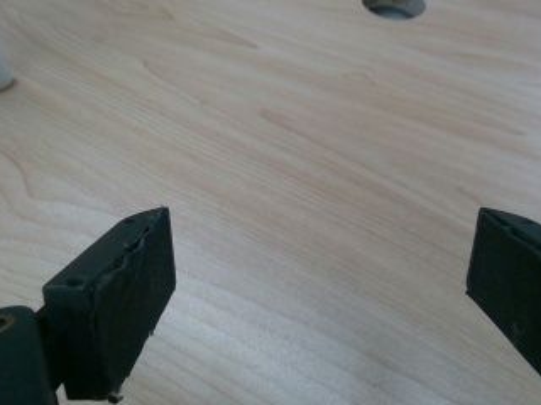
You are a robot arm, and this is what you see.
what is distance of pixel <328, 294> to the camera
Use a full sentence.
Pixel <328, 294> has a depth from the camera of 0.157 m.
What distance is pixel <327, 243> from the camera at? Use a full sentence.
Pixel <327, 243> sits 0.170 m from the camera.
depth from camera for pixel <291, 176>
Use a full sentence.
Pixel <291, 176> sits 0.191 m from the camera.
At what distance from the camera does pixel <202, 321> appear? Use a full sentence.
In camera coordinates, pixel <202, 321> has a depth of 0.152 m.
